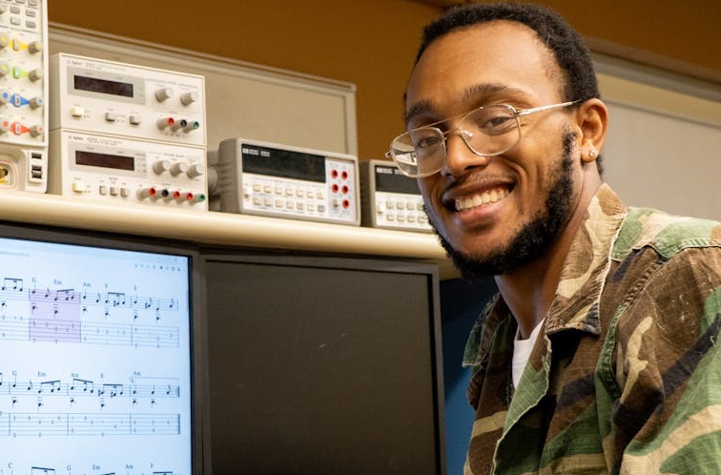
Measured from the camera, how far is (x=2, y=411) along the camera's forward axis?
4.28 feet

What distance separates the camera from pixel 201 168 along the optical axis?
156 cm

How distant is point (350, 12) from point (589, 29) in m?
0.88

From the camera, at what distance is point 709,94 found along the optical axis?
4.08 m

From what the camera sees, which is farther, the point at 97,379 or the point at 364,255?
the point at 364,255

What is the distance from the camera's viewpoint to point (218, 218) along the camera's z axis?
1.51 metres

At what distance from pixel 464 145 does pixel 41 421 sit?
0.58 metres

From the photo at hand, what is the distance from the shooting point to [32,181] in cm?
140

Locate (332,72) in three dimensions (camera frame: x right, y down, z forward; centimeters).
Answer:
(-7, -43, 306)

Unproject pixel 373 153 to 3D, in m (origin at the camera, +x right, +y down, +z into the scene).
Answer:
(0.03, -0.22, 3.06)

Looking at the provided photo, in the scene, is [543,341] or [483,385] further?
[483,385]

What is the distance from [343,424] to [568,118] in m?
0.57

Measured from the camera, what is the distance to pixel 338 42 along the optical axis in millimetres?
3100

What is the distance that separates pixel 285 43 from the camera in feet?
9.76

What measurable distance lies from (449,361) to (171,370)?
57 cm

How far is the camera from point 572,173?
4.31 feet

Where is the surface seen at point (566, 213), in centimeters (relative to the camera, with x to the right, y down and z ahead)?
(23, -3, 130)

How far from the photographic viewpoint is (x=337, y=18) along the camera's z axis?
3.12m

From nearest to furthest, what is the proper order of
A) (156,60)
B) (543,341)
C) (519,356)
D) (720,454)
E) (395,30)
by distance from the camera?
(720,454) → (543,341) → (519,356) → (156,60) → (395,30)

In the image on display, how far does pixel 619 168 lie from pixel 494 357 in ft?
8.32

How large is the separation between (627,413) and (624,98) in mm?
3026

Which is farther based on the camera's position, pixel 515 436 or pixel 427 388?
pixel 427 388

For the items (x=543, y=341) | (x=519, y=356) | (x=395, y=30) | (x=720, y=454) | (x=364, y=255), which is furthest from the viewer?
(x=395, y=30)
